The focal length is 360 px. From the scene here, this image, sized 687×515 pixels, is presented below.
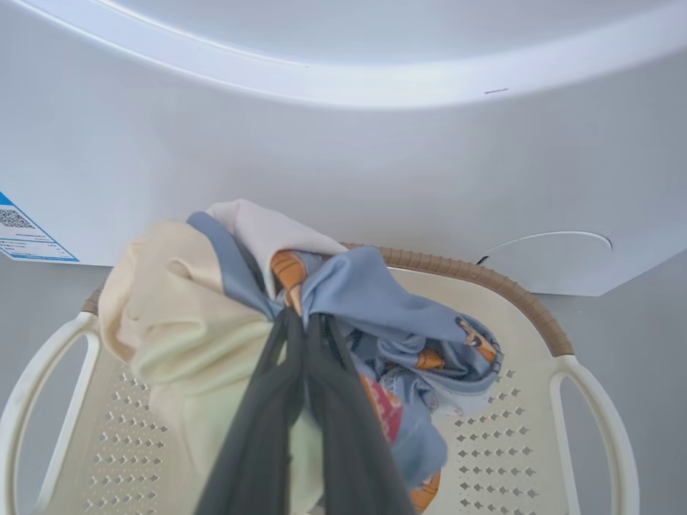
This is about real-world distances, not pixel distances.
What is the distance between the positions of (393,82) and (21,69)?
0.15 m

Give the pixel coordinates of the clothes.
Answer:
[253,316]

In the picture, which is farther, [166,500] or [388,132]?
[166,500]

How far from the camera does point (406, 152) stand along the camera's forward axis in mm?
181

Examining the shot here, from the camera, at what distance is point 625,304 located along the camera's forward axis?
367 millimetres

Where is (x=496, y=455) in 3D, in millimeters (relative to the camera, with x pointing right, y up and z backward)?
(101, -132, -245)

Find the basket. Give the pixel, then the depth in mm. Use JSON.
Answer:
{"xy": [508, 288], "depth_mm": 213}

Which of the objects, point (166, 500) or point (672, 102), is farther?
point (166, 500)

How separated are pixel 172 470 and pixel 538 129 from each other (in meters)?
0.32

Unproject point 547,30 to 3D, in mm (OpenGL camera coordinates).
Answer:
(80, 89, -142)

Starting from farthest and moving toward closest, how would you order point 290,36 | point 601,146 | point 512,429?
point 512,429, point 601,146, point 290,36

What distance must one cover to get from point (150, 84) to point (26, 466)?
301 mm

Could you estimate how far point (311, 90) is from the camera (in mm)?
152

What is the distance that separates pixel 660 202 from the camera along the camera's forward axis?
22.3cm

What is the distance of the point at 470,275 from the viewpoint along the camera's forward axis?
0.22 meters

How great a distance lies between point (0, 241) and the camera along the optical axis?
25.3 centimetres

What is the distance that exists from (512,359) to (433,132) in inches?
5.98

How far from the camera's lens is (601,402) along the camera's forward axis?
7.26 inches

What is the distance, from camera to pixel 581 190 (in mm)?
211
